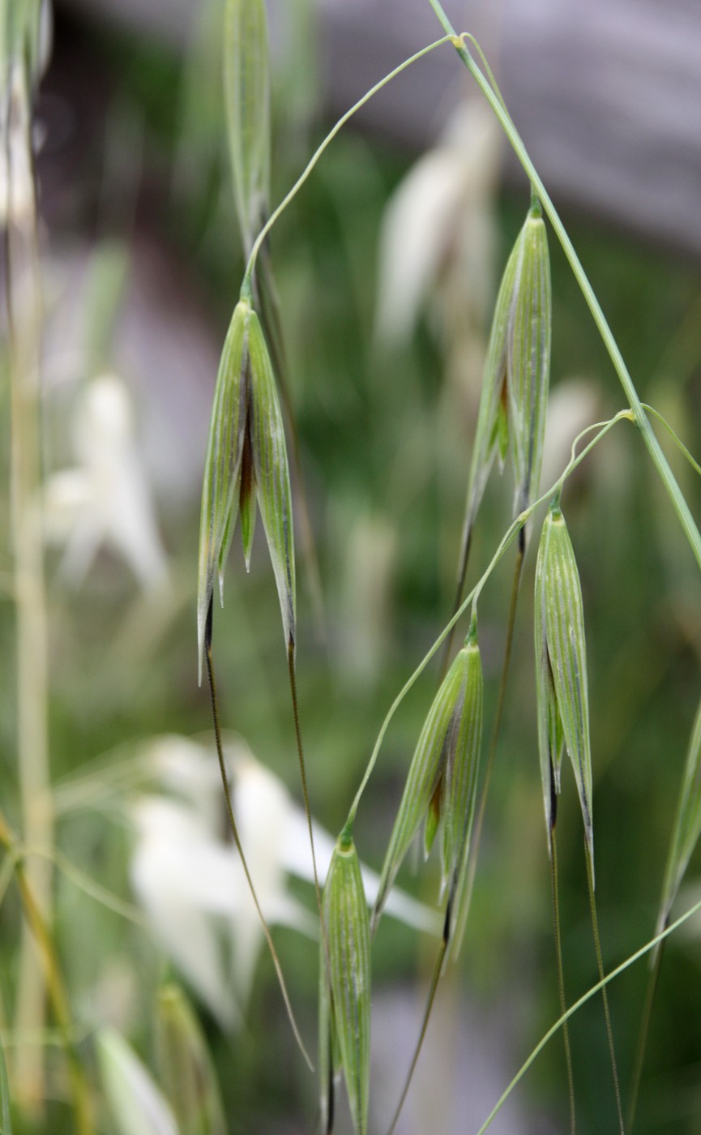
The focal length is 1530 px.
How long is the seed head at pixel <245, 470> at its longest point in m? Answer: 0.023
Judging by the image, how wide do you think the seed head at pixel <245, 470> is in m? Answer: 0.005
